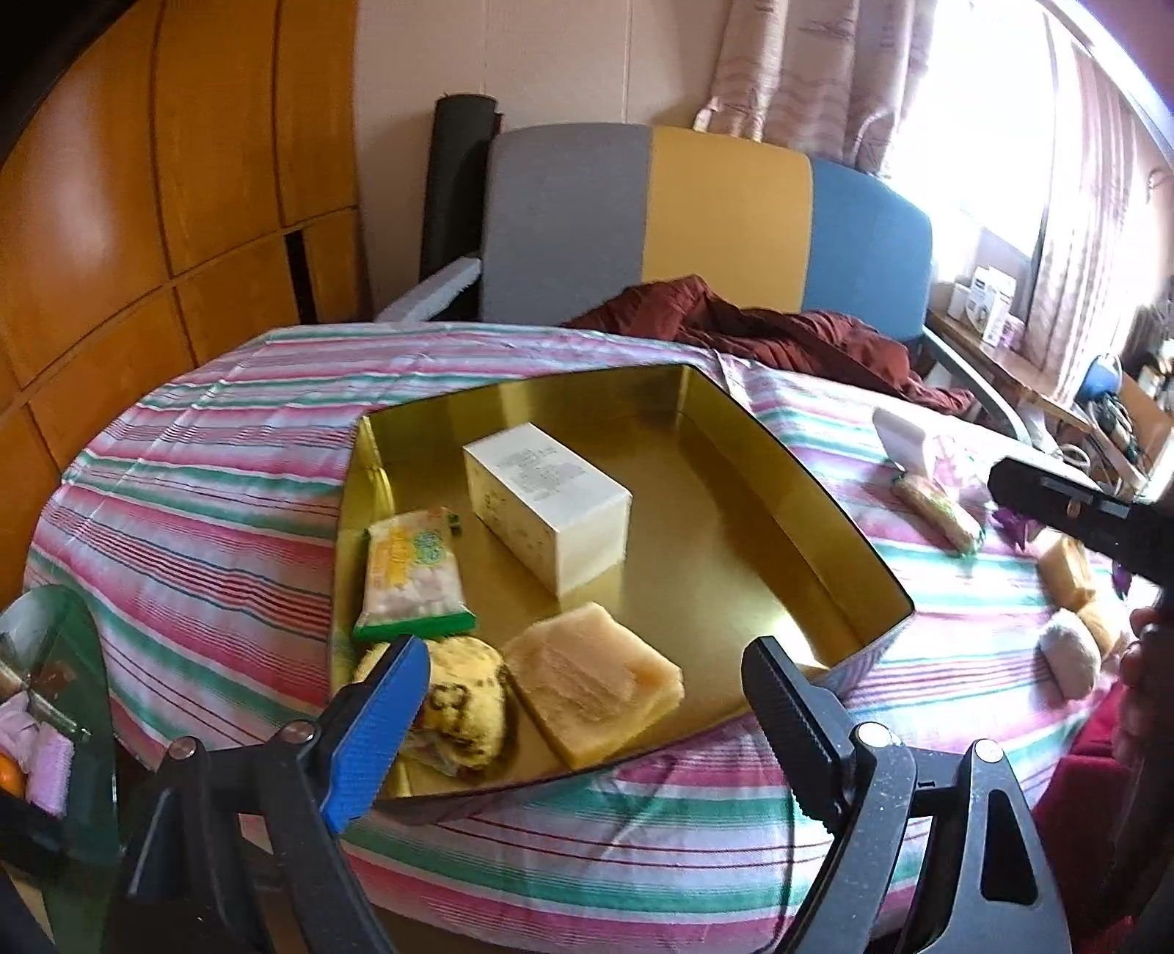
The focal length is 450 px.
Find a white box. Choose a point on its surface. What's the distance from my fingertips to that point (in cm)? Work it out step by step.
Where the fingertips would meet: at (583, 632), depth ~ 13.1 cm
White box: at (549, 507), depth ~ 23.0 cm
Forward = object depth - fingertip depth = 23.0 - 13.1 = 9.9 cm
Right of the fingertips ~ -1.7 cm
Down from the fingertips ~ -3.8 cm
Distance = sqrt(forward**2 + right**2 + down**2) = sqrt(9.9**2 + (-1.7)**2 + (-3.8)**2) = 10.7 cm
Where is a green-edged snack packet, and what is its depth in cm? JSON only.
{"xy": [411, 572], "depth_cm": 22.5}
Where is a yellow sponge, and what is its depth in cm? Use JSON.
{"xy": [595, 679], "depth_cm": 17.9}
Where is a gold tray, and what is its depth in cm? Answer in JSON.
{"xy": [807, 507], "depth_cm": 26.6}
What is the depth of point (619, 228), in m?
0.860
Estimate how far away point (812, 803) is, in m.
0.064
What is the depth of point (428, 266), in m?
1.006
